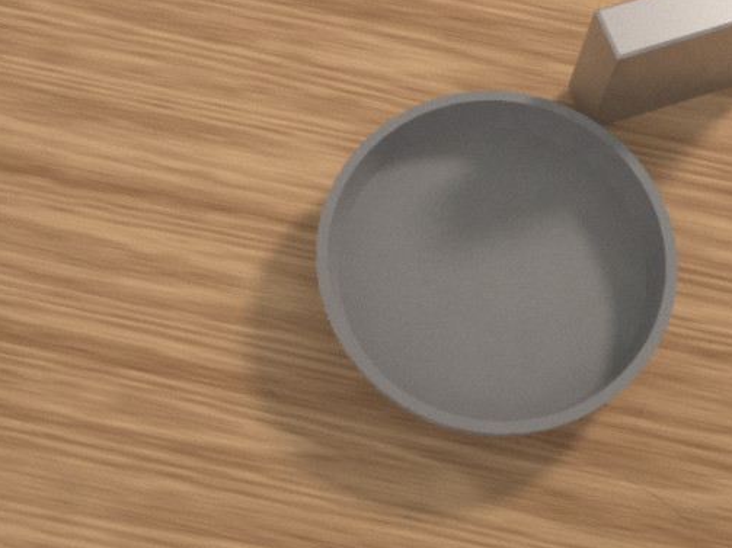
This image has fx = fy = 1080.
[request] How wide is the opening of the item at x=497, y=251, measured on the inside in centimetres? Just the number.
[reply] 8.6
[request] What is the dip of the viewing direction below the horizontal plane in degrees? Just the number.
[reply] 72
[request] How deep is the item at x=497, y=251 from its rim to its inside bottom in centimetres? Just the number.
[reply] 1.2
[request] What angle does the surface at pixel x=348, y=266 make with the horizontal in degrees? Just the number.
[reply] 0
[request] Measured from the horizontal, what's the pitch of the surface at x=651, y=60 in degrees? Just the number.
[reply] 90
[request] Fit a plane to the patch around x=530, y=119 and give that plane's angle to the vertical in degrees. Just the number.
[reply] 11
